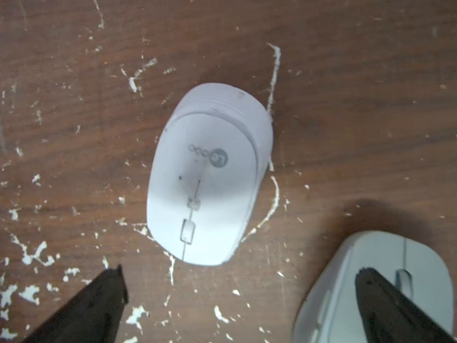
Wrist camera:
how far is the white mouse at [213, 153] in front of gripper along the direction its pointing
Roughly 4.7 centimeters.
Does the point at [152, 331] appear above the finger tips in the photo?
No.
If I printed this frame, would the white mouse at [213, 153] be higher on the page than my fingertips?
Yes.
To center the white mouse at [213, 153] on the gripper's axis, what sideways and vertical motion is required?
Shift 1.1 centimeters to the left and 2.9 centimeters up.
